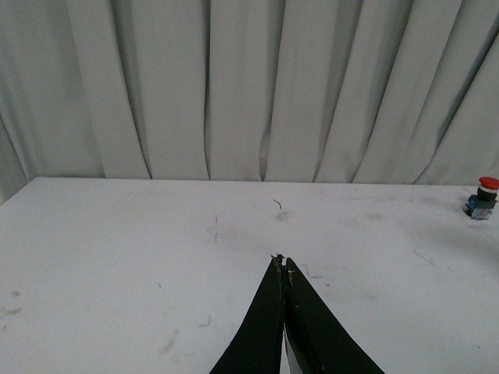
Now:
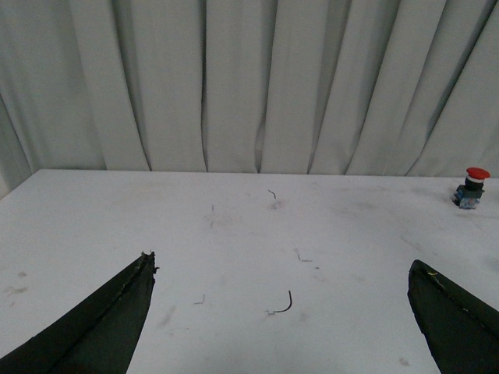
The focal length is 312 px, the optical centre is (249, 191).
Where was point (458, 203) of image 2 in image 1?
[470, 214]
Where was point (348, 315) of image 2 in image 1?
[363, 338]
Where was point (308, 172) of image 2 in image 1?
[314, 180]
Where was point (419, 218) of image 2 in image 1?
[430, 229]
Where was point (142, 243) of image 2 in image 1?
[143, 258]
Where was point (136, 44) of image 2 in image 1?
[137, 48]
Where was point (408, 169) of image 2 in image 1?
[417, 177]
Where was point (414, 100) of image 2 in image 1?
[425, 107]
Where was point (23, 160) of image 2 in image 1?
[18, 168]
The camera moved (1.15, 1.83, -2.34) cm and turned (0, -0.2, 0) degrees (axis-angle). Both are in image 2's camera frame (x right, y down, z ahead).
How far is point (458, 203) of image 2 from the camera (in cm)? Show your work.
Match in image 1: (470, 214)
Lens distortion: small
Corrected for the turn = (470, 214) rotated by (0, 0.2, 0) degrees = (472, 214)
Shift in x = 472 - 458 = 14 px
Pixels from centre = 472 - 249 = 223 px
Depth = (focal length * move right - pixels from centre * move ahead) / shift = (312 * 1.15 - 223 * (-2.34)) / 14 = (358.8 - (-521.82)) / 14 = 880.62 / 14 = 62.9 cm
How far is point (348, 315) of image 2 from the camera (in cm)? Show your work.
Match in image 1: (363, 338)
Lens distortion: small
Corrected for the turn = (363, 338) rotated by (0, 0.2, 0) degrees = (364, 338)
Shift in y = 338 - 315 = 23 px
Pixels from centre = 338 - 191 = 147 px
Depth = (focal length * move down - pixels from centre * move ahead) / shift = (312 * 1.83 - 147 * (-2.34)) / 23 = (570.96 - (-343.98)) / 23 = 914.94 / 23 = 39.8 cm
